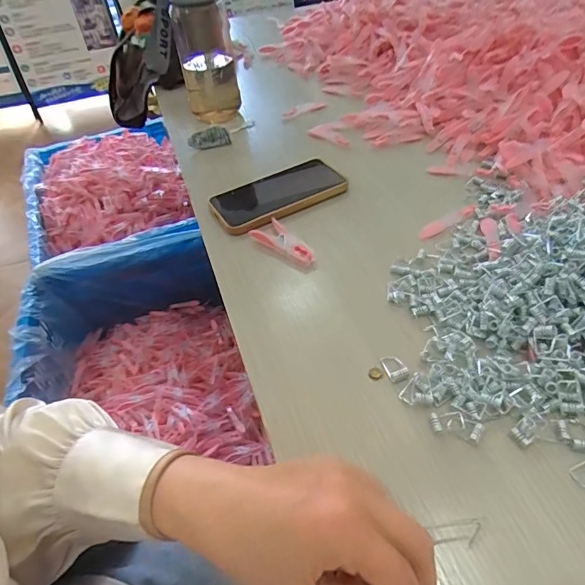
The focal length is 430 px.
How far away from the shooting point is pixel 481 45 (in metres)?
0.638

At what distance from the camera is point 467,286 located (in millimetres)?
385

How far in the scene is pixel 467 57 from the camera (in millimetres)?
634

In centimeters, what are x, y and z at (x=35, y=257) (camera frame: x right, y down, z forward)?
(-61.2, -8.4, 102.6)

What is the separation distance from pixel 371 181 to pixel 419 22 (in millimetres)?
299

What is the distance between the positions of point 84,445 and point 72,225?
0.951 m

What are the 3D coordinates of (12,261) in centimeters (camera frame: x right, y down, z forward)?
(-101.9, -11.1, 157.2)

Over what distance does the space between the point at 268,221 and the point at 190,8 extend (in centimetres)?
32.0

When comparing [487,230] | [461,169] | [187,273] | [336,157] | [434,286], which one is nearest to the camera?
[434,286]

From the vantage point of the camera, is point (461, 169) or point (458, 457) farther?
point (461, 169)

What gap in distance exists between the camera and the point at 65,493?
0.268 m

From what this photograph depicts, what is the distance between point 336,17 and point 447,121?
0.374 m

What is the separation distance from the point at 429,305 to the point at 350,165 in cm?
31.5

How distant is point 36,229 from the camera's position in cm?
108.9

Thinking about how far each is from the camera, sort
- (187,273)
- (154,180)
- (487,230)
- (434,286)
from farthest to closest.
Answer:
1. (154,180)
2. (187,273)
3. (487,230)
4. (434,286)

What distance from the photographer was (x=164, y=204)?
1.137 metres

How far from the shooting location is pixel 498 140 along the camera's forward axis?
1.776 ft

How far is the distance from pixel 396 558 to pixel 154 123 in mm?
1485

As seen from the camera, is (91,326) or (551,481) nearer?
(551,481)

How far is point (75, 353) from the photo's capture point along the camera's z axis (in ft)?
3.321

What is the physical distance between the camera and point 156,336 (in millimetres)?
1014

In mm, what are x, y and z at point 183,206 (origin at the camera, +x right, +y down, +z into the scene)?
(-294, -230, 1158)
